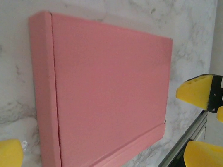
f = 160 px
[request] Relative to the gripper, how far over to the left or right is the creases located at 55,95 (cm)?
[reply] 3.5cm left
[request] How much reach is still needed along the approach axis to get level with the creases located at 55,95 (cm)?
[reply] 3.4cm
